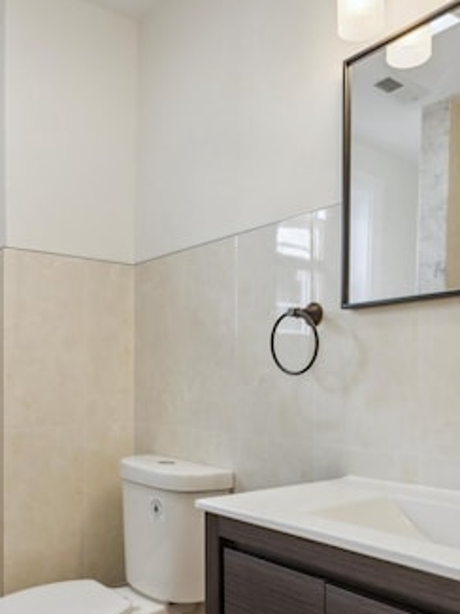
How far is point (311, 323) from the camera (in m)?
1.491
